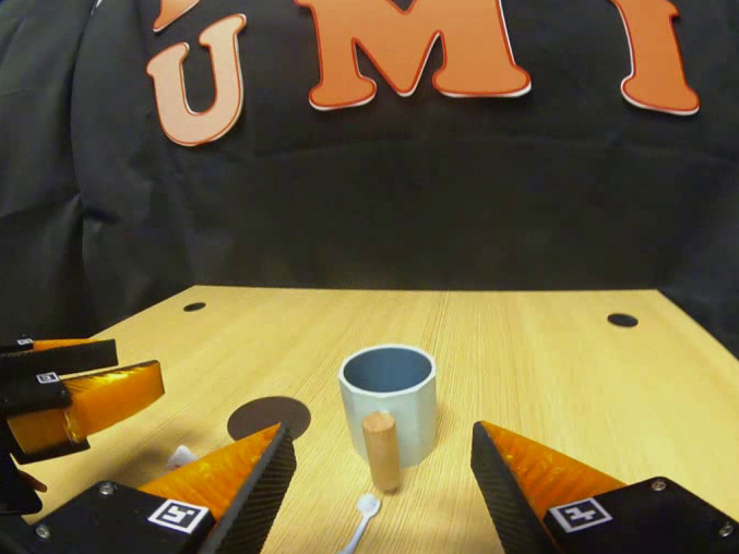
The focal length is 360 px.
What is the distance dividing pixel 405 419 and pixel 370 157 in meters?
0.480

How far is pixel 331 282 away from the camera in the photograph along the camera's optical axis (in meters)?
0.722

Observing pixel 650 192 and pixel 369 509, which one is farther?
pixel 650 192

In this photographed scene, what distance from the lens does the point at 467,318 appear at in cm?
51.7

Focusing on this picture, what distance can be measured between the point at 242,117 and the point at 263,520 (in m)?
0.699

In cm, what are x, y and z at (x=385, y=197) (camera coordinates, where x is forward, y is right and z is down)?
(59.4, 2.8, -15.6)

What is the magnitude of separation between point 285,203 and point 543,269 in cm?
50.5

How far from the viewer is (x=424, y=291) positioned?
2.149 feet

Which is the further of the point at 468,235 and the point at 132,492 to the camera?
the point at 468,235

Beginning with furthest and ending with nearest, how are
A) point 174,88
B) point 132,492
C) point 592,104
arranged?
point 174,88, point 592,104, point 132,492

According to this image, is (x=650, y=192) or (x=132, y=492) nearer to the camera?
(x=132, y=492)

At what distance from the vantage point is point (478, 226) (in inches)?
22.50

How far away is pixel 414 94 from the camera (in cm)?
48.0

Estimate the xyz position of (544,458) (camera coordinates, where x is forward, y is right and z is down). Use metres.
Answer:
(0.099, 0.063, 0.075)

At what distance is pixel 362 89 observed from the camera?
497 mm

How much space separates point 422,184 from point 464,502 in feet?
1.689

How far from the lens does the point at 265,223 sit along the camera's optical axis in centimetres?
69.2

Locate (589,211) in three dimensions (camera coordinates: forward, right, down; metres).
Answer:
(0.490, 0.367, -0.128)

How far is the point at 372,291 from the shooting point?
0.683 meters

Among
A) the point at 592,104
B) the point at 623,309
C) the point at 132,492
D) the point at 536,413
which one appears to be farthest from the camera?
the point at 623,309

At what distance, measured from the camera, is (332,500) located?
8.60 inches

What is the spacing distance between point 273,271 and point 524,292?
20.44 inches

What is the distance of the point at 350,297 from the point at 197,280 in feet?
1.540
